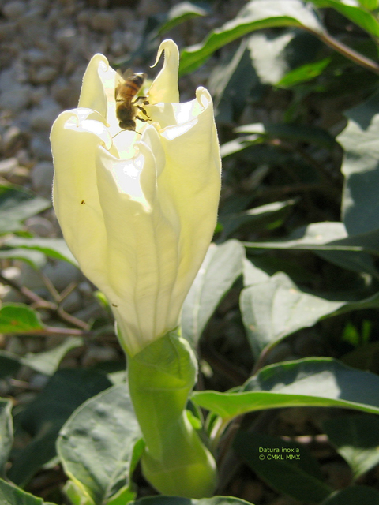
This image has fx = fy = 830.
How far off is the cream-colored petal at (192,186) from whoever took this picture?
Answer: The depth is 20.9 centimeters.
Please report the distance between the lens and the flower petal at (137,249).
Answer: That's 20.7 centimeters.
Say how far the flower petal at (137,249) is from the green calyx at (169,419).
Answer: Roughly 6.6 centimeters in a straight line.
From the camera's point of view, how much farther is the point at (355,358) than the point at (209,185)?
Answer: It's 13.9 centimeters farther away.
